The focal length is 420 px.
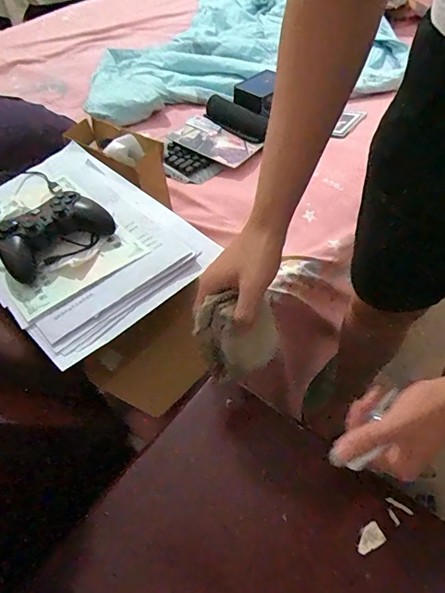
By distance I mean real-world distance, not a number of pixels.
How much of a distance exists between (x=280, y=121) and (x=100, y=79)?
1123 mm

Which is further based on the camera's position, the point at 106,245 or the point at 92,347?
the point at 106,245

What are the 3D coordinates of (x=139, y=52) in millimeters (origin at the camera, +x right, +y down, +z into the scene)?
(-303, -890, 1522)

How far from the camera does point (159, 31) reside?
182.2 cm

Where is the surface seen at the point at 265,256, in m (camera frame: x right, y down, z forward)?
(0.045, -0.042, 0.431)

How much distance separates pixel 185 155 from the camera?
1.026m

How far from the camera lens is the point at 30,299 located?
1.705 ft

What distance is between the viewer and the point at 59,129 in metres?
1.058

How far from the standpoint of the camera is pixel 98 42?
1662 mm

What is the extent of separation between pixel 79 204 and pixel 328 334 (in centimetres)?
61.8

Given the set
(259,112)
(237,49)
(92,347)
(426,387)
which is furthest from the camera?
(237,49)

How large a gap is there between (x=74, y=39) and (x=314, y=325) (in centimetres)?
153.2

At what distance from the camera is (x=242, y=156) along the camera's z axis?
101.1 centimetres

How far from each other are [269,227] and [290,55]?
0.541ft

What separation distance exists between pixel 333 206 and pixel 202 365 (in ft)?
1.454

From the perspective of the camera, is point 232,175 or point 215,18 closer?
point 232,175

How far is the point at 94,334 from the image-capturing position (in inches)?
19.63

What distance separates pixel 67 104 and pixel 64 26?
2.942 ft

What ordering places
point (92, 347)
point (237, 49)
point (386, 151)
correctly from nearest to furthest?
point (92, 347) < point (386, 151) < point (237, 49)

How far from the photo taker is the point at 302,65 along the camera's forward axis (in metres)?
0.402

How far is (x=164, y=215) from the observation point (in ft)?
2.002

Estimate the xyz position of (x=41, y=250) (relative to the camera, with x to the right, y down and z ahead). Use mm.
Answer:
(-236, -60, 546)

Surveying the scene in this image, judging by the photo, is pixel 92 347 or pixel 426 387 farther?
pixel 92 347
